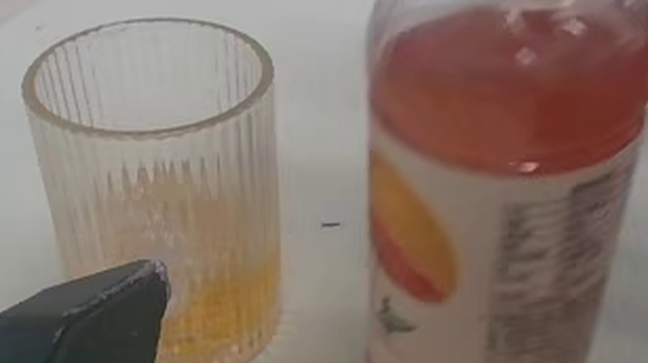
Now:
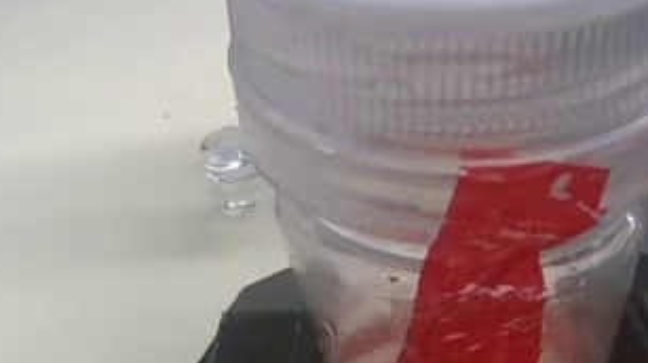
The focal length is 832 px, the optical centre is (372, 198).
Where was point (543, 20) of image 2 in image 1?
out of view
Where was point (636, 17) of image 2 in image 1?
out of view
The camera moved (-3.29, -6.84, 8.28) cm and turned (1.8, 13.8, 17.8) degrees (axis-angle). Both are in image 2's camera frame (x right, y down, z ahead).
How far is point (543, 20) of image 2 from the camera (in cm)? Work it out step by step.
Same point in image 1: out of view, so can't triangulate
Depth ≈ 5.3 cm
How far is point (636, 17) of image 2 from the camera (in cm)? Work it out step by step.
Same point in image 1: out of view, so can't triangulate
Depth ≈ 5.5 cm
